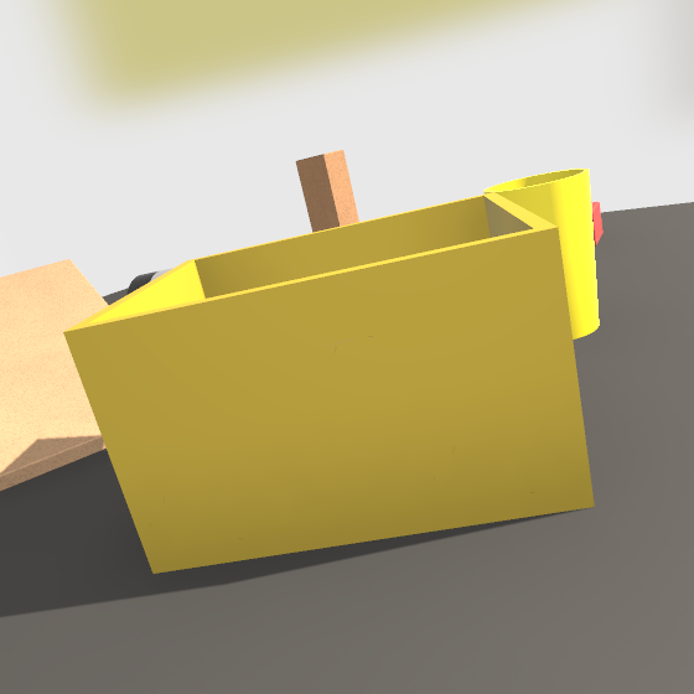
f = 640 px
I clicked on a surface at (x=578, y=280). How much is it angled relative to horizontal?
Roughly 87°.
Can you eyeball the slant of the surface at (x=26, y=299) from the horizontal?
Roughly 14°.
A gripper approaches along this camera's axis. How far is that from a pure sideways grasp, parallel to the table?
Roughly 17°.
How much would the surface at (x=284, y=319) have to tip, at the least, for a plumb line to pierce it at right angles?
Roughly 90°.
